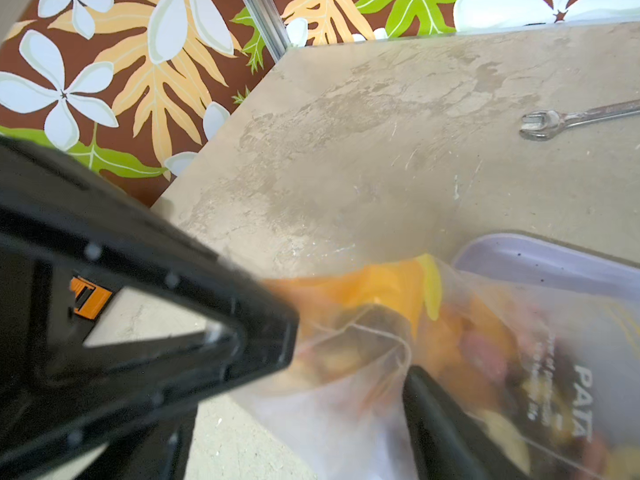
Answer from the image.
* **shift to point the jaws at the wrench:** right by 20.7 cm / up by 4.0 cm
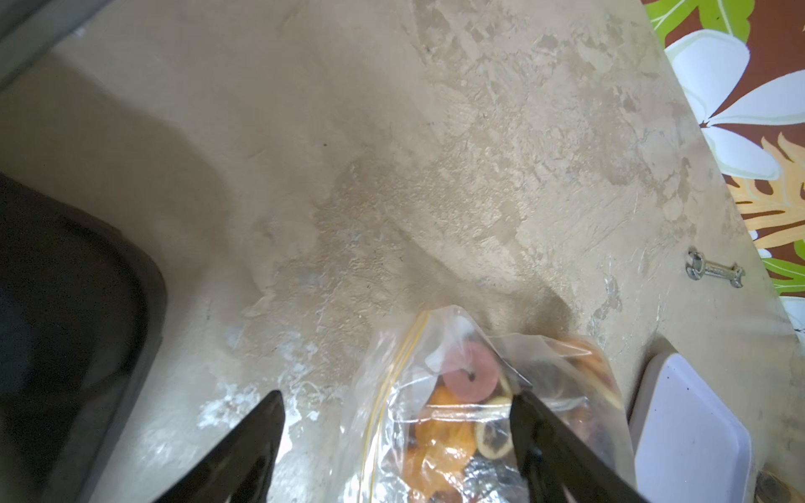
* **shift to point the jaws at the ziploc bag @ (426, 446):** right by 1.3 cm / down by 5.6 cm
